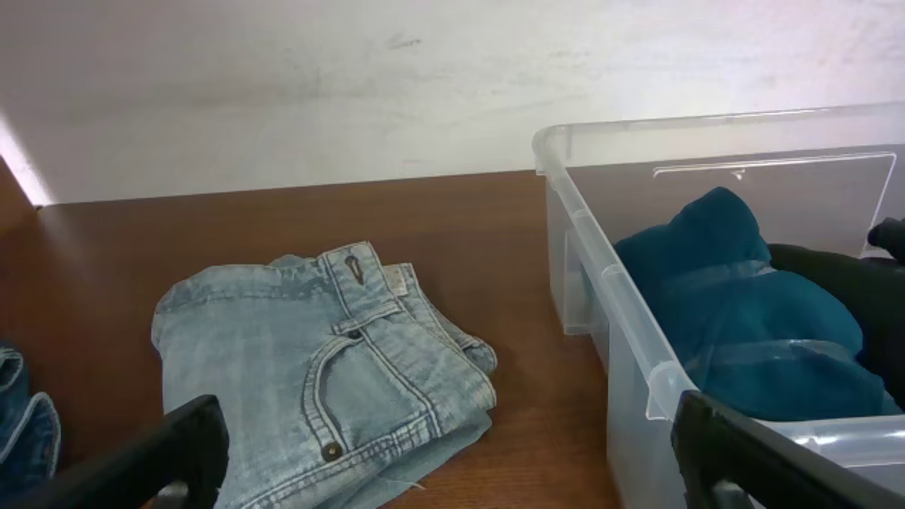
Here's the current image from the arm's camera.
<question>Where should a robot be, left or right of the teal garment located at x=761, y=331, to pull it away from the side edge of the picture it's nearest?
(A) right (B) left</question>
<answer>(B)</answer>
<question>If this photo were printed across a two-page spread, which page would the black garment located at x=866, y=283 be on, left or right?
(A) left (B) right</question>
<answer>(B)</answer>
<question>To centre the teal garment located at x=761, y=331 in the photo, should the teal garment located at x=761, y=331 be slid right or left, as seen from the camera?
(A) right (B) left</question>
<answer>(B)</answer>
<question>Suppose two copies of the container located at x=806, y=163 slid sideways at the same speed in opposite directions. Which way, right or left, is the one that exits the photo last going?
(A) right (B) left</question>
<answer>(B)</answer>
